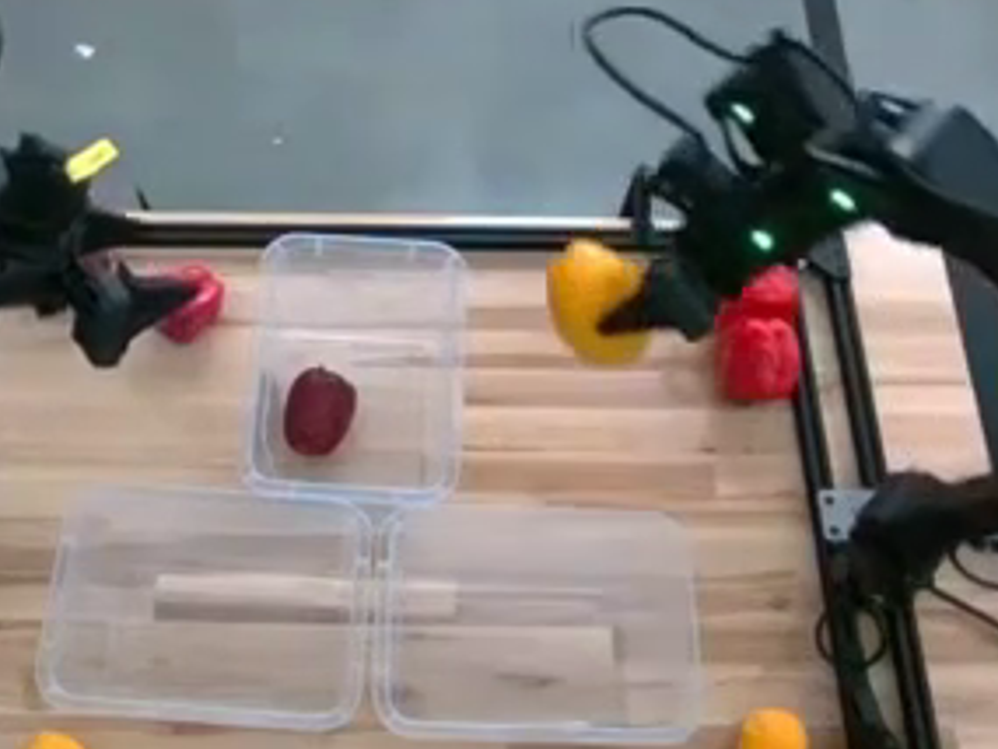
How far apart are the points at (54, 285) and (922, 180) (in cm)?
53.7
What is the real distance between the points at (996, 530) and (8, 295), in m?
0.730
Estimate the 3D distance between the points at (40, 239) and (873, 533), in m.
0.695
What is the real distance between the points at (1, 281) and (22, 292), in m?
0.017
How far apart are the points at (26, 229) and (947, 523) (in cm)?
71.7
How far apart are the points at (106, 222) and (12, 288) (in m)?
0.119
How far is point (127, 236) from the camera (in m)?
0.833
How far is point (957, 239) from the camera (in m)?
0.654
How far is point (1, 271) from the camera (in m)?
0.713
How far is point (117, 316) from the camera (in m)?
0.699
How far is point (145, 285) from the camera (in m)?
0.747
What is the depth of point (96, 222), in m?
0.814
